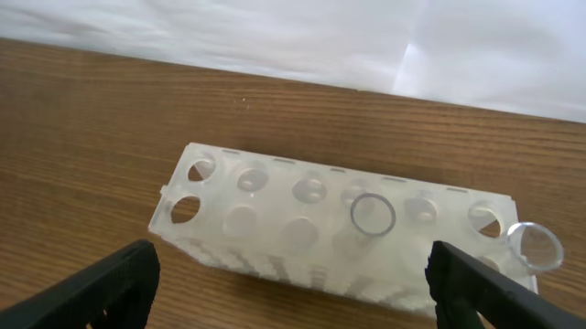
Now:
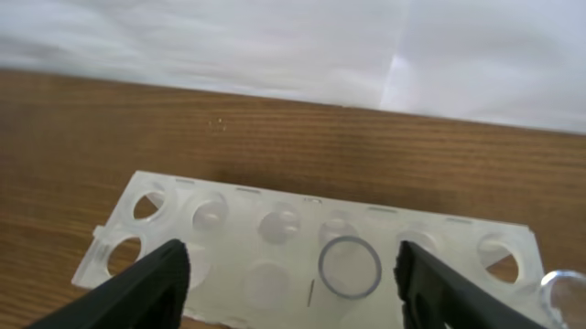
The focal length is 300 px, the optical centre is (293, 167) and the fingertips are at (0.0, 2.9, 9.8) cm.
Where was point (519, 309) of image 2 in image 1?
[494, 255]
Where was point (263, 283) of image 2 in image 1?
[297, 233]
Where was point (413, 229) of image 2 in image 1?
[418, 196]
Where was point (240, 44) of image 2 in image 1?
[265, 29]
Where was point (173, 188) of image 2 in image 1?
[221, 157]
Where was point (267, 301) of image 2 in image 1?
[301, 246]
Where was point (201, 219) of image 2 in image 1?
[240, 184]
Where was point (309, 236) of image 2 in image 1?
[333, 199]
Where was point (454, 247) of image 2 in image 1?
[450, 210]
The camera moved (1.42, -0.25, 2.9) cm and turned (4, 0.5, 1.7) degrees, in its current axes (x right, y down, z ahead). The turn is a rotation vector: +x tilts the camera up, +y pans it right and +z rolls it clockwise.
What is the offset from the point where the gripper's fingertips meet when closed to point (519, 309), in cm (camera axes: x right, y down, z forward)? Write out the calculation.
Match in image 1: (494, 255)
Lens distortion: small
Without the rotation = (494, 255) rotated by (-4, -0.5, -1.7) degrees = (498, 272)
Parallax in y = 272 − 309 = -37 px
Pixels from centre = 272 − 167 = 105 px
Depth = (focal length × move down − pixels from centre × move ahead) ÷ parallax = (300 × (-0.25) − 105 × 2.9) ÷ (-37) = (-75 − 304.5) ÷ (-37) = -379.5 ÷ (-37) = 10.3 cm
Right of the camera = (x − centre x) × depth ÷ focal length = (519 − 293) × 10.3 ÷ 300 = 7.8 cm
Down from the camera = (y − centre y) × depth ÷ focal length = (309 − 167) × 10.3 ÷ 300 = 4.9 cm
Offset = (right, down, depth) − fingertips = (7.8, 4.9, 10.3) − (0.0, 2.9, 9.8) = (7.8, 2.0, 0.5) cm
Would closing now pinch that exact spot? no
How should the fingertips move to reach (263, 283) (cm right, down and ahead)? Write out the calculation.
Match in image 1: (297, 233)
Lens distortion: small
Without the rotation = (297, 233) rotated by (-4, -0.5, -1.7) degrees = (297, 255)
Parallax in x = 297 − 263 = 34 px
Pixels from centre = 297 − 293 = 4 px
Depth = (focal length × move right − pixels from centre × move ahead) ÷ parallax = (300 × 1.42 − 4 × 2.9) ÷ 34 = (426 − 11.6) ÷ 34 = 414.4 ÷ 34 = 12.2 cm
Right of the camera = (x − centre x) × depth ÷ focal length = (263 − 293) × 12.2 ÷ 300 = -1.2 cm
Down from the camera = (y − centre y) × depth ÷ focal length = (283 − 167) × 12.2 ÷ 300 = 4.7 cm
Offset = (right, down, depth) − fingertips = (-1.2, 4.7, 12.2) − (0.0, 2.9, 9.8) = (-1.2, 1.8, 2.4) cm
Would closing now pinch that exact spot? no
